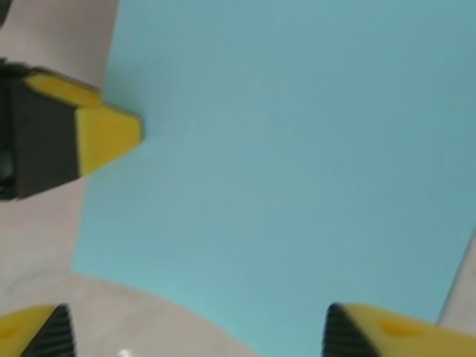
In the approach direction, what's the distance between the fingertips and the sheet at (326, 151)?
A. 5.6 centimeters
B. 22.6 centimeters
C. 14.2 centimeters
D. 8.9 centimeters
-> C
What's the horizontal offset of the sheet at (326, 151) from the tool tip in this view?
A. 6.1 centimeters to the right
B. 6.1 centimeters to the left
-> A
